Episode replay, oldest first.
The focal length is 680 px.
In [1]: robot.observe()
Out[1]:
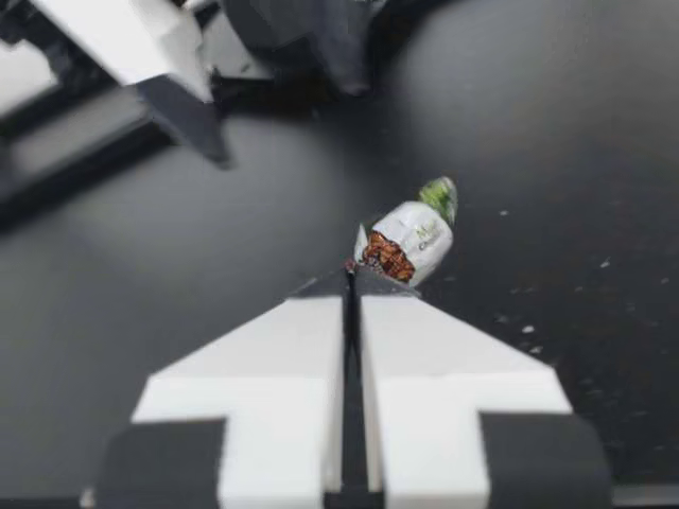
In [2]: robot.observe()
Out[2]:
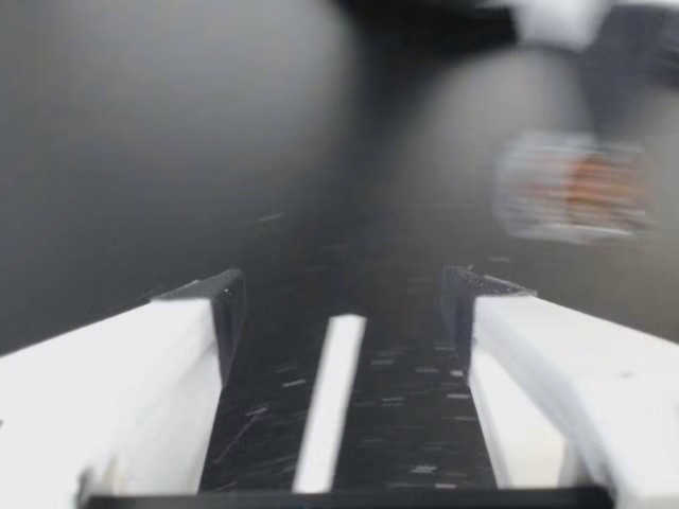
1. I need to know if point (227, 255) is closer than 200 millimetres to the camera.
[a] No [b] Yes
a
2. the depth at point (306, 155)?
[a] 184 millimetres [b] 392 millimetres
b
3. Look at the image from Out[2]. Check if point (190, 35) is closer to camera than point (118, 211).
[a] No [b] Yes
a
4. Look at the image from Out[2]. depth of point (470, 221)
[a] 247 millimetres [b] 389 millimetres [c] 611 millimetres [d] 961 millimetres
b
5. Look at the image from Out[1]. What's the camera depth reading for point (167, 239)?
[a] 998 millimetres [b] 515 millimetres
b
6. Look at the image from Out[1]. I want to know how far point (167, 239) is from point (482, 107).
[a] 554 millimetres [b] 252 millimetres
b
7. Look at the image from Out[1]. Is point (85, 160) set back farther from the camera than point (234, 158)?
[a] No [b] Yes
b
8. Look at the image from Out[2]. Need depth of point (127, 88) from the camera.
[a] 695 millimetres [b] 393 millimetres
b
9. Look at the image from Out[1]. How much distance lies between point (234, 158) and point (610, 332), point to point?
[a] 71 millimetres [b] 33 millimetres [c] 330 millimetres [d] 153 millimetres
c
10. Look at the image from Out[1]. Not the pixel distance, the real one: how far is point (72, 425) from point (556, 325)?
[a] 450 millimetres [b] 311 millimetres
b
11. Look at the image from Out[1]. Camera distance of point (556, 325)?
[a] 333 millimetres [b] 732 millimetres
a
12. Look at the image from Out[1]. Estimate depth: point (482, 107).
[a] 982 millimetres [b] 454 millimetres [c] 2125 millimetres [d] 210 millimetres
b
